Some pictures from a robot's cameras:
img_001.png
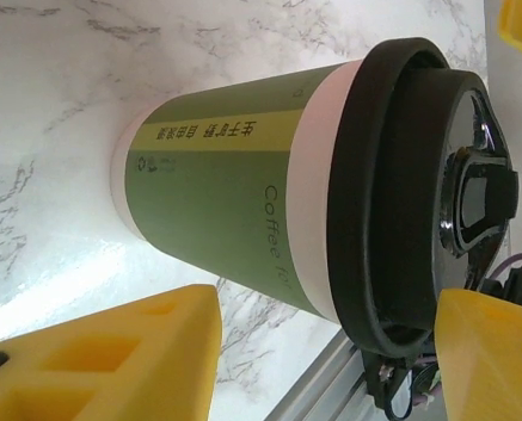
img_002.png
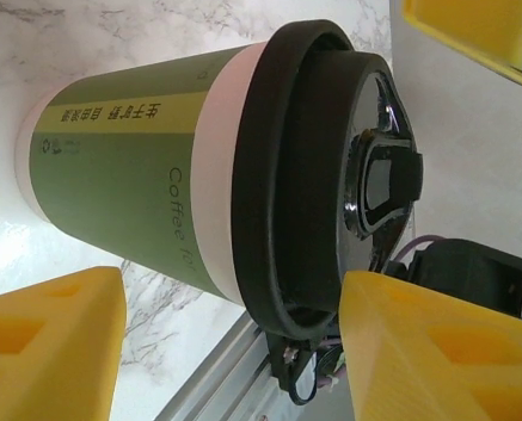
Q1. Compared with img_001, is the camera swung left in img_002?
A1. No

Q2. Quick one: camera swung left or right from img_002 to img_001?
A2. Left

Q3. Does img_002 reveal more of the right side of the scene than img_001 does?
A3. Yes

